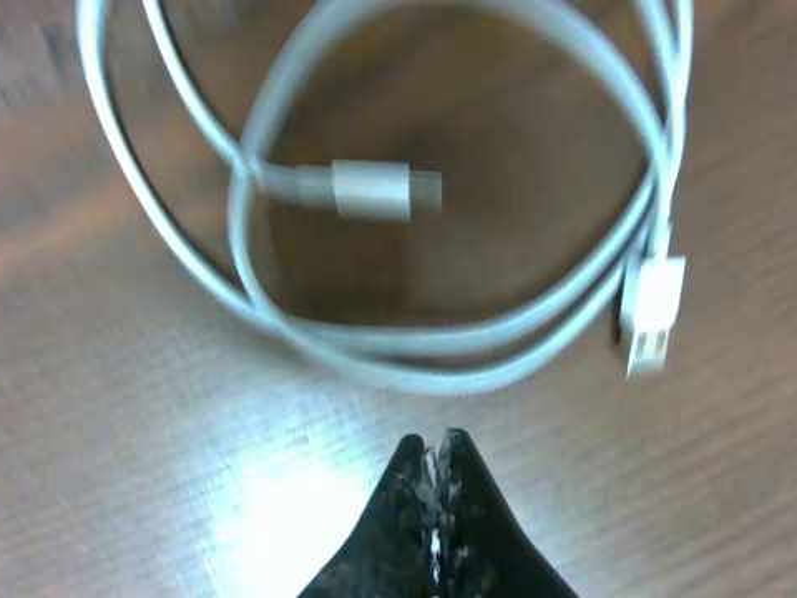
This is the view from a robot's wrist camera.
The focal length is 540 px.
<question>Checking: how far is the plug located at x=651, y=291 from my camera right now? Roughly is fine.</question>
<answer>approx. 5 in</answer>
